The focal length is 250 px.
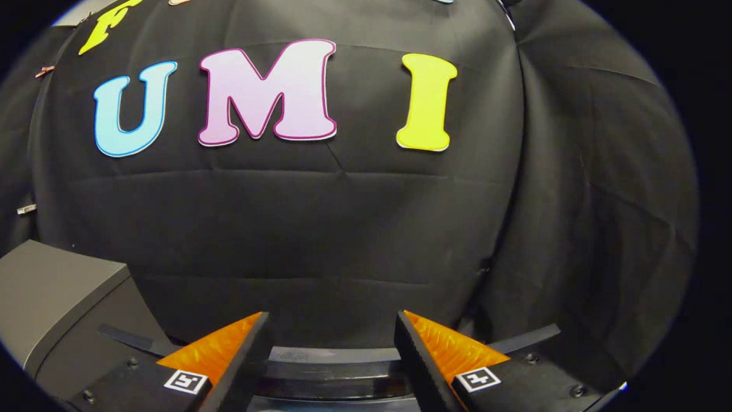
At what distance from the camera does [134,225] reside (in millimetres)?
461

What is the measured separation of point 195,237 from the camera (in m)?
0.508

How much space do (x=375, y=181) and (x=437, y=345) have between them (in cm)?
48.3

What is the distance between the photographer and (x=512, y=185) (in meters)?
0.650

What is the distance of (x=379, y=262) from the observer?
0.615 meters

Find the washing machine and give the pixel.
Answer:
[330, 374]

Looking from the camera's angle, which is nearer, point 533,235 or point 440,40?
point 440,40

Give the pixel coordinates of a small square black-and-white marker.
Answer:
(186, 382)

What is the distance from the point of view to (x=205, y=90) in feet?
1.430

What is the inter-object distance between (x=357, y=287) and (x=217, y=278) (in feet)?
1.201

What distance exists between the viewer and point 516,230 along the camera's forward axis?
2.214ft

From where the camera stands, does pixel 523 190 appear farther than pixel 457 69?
Yes

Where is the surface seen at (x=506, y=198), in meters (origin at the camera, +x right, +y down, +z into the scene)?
(0.406, -0.031, 0.653)

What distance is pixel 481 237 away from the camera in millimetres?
666

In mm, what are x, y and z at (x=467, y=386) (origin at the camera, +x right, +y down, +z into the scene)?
(38, 68, 60)

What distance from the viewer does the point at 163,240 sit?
490 millimetres

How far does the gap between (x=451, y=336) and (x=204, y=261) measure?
61.3cm

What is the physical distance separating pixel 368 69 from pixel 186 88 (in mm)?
426
